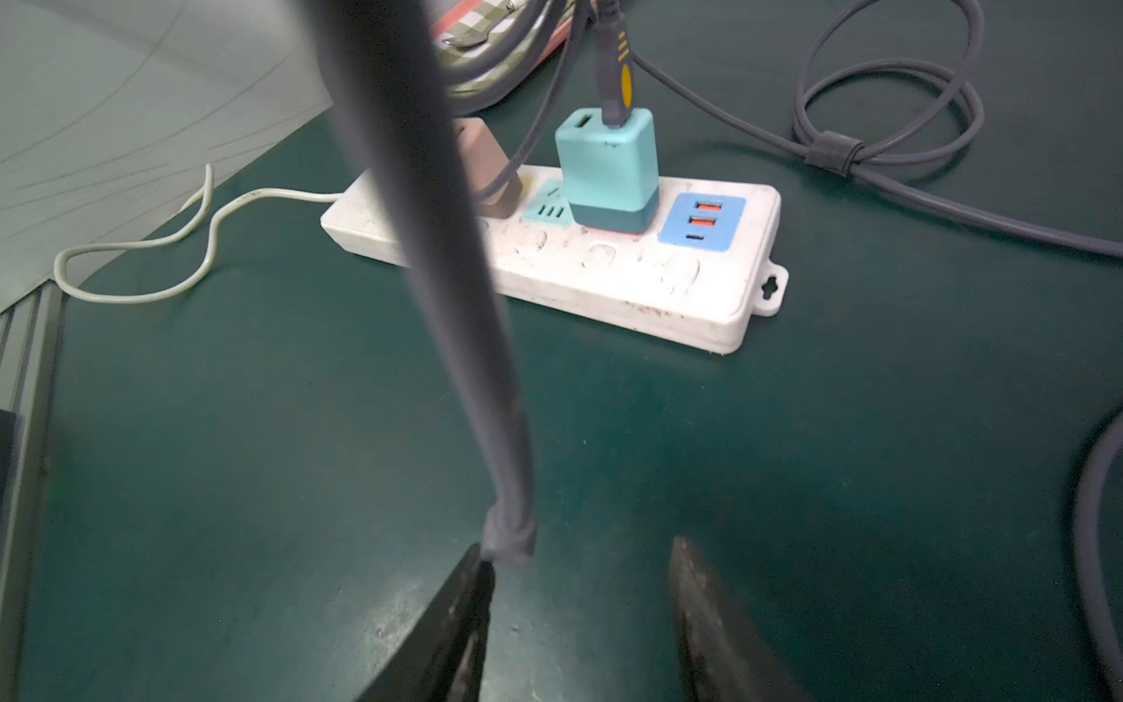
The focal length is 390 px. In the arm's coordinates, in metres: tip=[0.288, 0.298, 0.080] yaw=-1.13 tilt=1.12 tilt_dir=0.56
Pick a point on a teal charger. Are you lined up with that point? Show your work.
Teal charger: at (607, 169)
Spot straight below the gripper: (621, 599)
Offset right in the picture: about 0.014 m (as if seen from straight overhead; perspective puts the point's pixel left of the landing spot)
Offset up in the picture: about 0.151 m
Picture right, in the arm's axes = (cos(yaw), sin(yaw)) = (cos(-1.13), sin(-1.13)) = (0.427, -0.904)
Picture up, in the arm's axes = (-sin(yaw), cos(yaw)) = (0.904, 0.427)
Move = offset right * picture right + offset up * picture up = 0.014 * (0.427, -0.904) + 0.151 * (0.904, 0.427) = (0.142, 0.052) m
Target = tip + move = (0.288, 0.298) + (0.142, 0.052) = (0.430, 0.350) m
Length of the move = sqrt(0.142^2 + 0.052^2) = 0.151 m
Lined up (within 0.02 m)? 0.151 >= 0.02, so no
